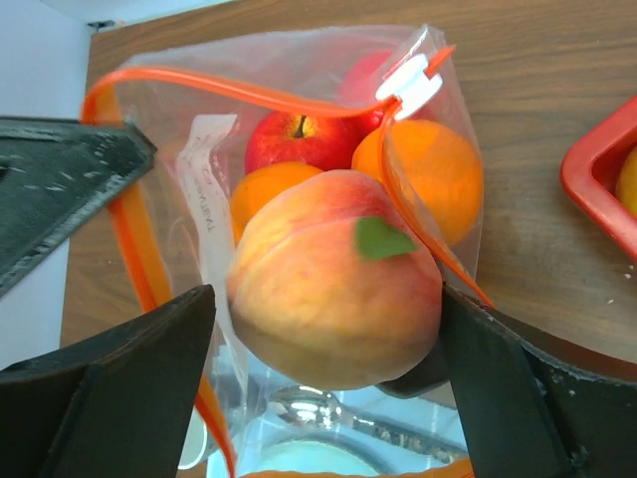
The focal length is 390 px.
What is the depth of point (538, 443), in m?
0.077
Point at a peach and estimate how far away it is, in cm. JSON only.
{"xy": [336, 319], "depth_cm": 11.6}
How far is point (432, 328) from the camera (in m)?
0.130
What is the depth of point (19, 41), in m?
0.520
